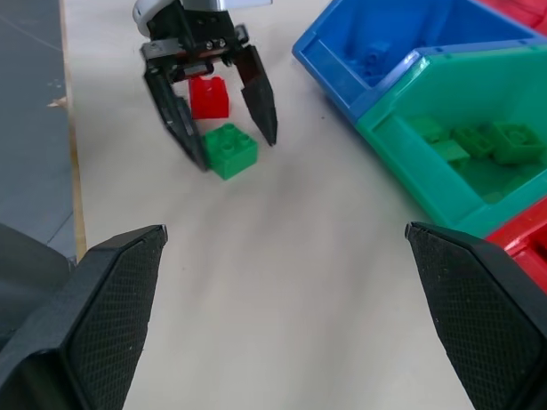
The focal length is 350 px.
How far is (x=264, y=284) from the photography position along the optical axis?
0.206 m

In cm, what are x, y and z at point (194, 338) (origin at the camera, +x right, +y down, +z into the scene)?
(-4.1, 7.0, 18.2)

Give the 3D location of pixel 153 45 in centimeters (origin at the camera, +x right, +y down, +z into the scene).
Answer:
(-7.7, -10.2, 22.4)

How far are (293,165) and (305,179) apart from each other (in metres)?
0.017

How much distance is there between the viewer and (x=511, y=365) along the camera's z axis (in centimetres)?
6.1

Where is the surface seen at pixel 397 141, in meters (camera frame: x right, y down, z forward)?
(0.087, -0.044, 0.247)

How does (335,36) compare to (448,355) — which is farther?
(335,36)

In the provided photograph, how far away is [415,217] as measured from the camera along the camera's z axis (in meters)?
0.247

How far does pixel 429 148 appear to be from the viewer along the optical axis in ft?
0.759

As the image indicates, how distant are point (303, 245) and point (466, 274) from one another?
15.4 centimetres

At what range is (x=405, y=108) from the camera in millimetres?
252

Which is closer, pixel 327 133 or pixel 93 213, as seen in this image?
pixel 93 213

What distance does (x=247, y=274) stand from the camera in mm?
210

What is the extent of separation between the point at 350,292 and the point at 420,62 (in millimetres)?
160

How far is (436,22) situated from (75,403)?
1.388 ft

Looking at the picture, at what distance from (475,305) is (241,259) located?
0.520ft

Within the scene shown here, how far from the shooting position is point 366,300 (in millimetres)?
203

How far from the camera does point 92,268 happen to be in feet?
0.223

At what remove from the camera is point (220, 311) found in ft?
0.633

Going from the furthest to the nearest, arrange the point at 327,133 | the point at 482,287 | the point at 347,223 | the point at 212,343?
the point at 327,133 → the point at 347,223 → the point at 212,343 → the point at 482,287

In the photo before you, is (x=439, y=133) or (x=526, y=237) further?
(x=439, y=133)

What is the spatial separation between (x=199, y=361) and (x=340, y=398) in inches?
2.78

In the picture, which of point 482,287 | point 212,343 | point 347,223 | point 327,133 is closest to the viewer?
point 482,287
